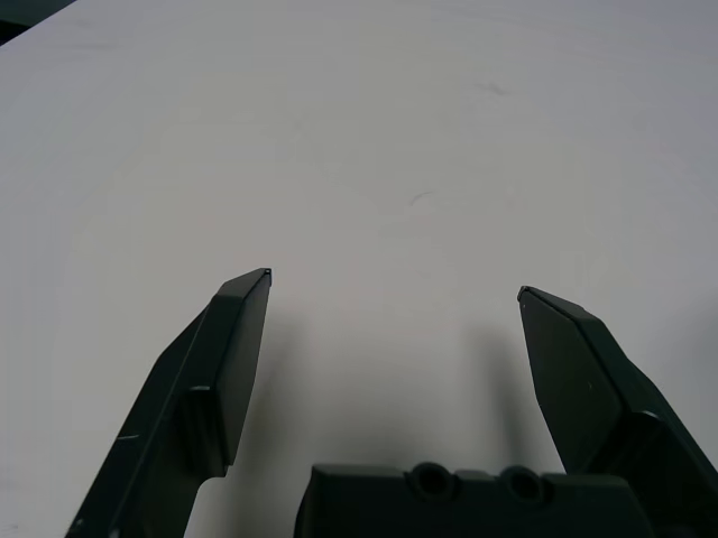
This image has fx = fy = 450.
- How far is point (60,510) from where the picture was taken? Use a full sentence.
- Relative to the camera, point (60,510) sits at a depth of 126 millimeters.
